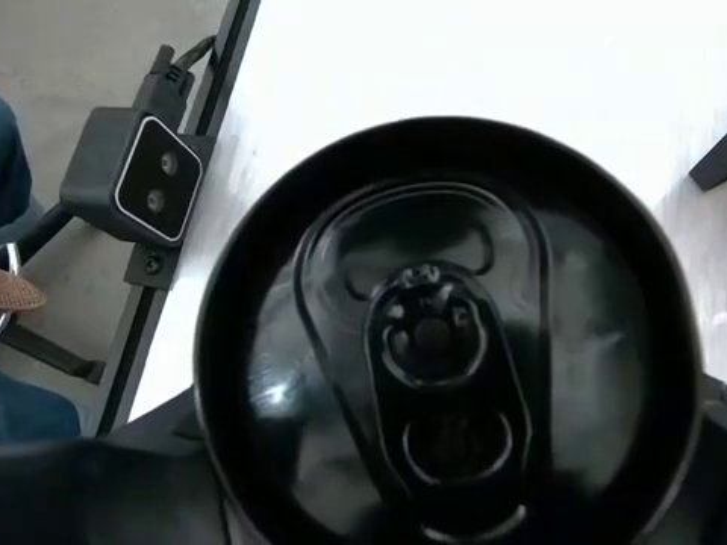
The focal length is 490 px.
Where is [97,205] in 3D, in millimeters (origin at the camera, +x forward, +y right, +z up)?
(185, -97, 25)

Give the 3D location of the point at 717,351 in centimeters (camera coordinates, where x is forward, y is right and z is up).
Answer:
(17.9, 13.7, -3.1)

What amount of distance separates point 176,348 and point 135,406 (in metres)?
0.03

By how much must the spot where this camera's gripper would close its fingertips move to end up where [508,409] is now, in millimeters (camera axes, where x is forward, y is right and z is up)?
(-46, 0, 0)

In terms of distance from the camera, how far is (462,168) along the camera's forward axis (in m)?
0.07

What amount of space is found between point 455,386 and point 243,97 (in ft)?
0.73

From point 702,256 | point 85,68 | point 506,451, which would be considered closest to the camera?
point 506,451

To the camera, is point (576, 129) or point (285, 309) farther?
point (576, 129)

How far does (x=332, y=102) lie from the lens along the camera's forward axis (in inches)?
9.44

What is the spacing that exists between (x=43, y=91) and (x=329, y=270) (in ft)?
4.54

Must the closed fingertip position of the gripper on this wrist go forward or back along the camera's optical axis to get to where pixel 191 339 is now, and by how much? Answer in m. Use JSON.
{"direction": "forward", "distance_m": 0.106}

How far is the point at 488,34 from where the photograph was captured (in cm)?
23.8

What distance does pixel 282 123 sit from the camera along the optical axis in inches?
9.47

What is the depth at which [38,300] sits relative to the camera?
1.03m

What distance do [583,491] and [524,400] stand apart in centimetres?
1.4

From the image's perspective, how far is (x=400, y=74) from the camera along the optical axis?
0.782 ft

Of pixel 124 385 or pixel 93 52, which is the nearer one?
pixel 124 385

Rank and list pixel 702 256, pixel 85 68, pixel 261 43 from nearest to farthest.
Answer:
1. pixel 702 256
2. pixel 261 43
3. pixel 85 68

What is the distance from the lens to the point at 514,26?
0.778 feet

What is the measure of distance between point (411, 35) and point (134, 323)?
190 mm

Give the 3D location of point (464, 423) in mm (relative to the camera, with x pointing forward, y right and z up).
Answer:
(62, 13, -19)

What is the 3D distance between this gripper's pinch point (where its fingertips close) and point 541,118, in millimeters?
157

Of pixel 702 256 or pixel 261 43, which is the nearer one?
pixel 702 256

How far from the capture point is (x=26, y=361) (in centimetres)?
109.1

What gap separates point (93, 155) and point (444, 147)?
164 millimetres

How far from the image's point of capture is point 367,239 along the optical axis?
7.1 cm

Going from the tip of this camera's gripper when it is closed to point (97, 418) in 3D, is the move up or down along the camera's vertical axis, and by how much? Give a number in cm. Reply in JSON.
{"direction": "down", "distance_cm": 4.3}
